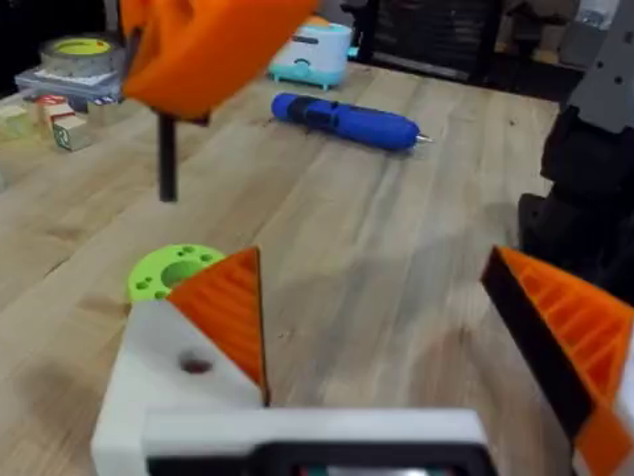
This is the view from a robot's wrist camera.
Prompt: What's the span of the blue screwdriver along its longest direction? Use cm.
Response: 22.6 cm

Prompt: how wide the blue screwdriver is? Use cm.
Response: 4.3 cm

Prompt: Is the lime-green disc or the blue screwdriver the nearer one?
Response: The lime-green disc

